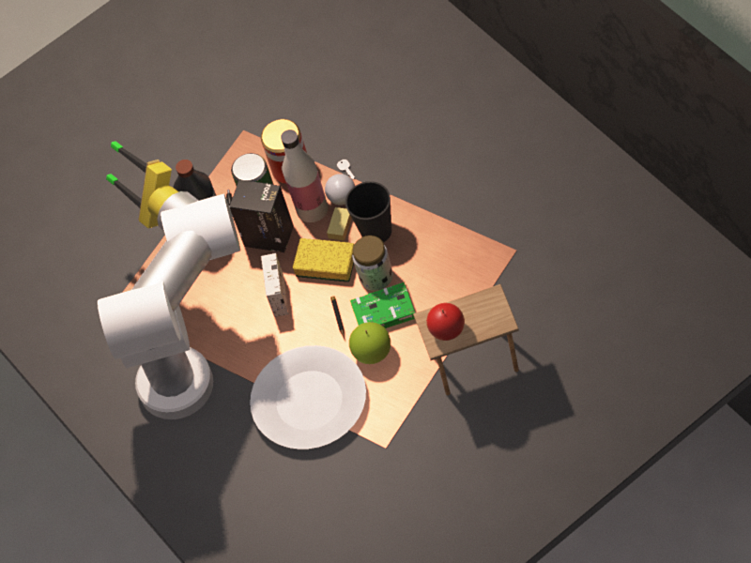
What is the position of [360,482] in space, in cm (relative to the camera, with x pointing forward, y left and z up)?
(368.5, 2.6, -34.1)

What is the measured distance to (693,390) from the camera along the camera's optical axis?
368.0 cm

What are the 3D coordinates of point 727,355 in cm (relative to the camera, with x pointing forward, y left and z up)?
(370.6, -59.9, -12.6)

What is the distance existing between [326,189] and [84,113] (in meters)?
0.55

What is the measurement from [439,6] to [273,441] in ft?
3.21

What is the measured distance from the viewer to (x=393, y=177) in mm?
4003

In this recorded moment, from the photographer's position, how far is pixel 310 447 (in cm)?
371.4

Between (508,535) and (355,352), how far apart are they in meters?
0.43

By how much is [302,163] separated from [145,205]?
293 mm

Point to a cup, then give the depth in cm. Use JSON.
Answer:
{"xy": [370, 209], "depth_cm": 393.5}

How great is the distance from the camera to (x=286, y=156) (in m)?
3.83

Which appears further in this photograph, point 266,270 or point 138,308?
point 266,270

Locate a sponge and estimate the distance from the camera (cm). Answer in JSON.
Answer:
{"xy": [324, 260], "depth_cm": 389.3}

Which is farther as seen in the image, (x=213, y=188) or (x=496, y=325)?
(x=213, y=188)

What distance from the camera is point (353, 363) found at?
3787mm

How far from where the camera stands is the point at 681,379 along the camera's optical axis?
12.122 ft

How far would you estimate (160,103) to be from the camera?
417.7cm

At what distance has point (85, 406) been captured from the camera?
3846 millimetres
